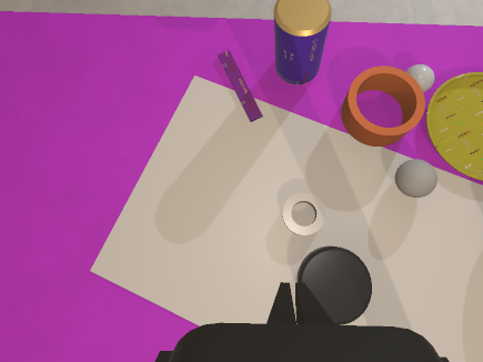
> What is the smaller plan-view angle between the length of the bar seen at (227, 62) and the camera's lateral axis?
Approximately 65°.
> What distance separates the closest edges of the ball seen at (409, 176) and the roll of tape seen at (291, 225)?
Approximately 0.097m.
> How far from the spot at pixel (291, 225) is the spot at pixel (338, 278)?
Approximately 0.080m.
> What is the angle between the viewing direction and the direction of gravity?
Approximately 13°.
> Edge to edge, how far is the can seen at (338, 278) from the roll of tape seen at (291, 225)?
Approximately 0.019m.
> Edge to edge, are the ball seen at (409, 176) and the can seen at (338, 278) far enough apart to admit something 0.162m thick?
No.
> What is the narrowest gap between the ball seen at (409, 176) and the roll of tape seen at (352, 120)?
Approximately 0.031m.
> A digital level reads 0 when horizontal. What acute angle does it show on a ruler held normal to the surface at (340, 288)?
Approximately 90°.
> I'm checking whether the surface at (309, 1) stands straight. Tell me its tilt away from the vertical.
Approximately 90°.
